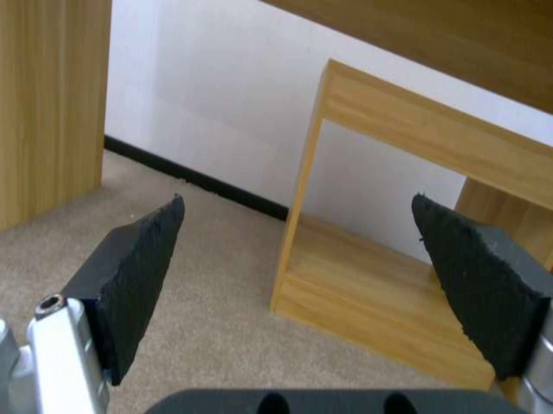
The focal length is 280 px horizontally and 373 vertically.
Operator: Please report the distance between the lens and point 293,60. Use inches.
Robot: Point 293,60 has a depth from the camera of 42.1 in.
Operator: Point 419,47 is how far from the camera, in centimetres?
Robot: The distance between the lens and point 419,47 is 76.6 cm.
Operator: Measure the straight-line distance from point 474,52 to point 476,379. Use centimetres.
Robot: Between point 474,52 and point 476,379, the distance is 64.8 cm.
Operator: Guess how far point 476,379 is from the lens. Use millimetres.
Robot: The camera is separated from point 476,379 by 709 mm.
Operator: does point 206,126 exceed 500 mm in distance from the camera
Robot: yes
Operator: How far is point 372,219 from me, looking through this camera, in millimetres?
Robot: In camera coordinates, point 372,219 has a depth of 1163 mm.
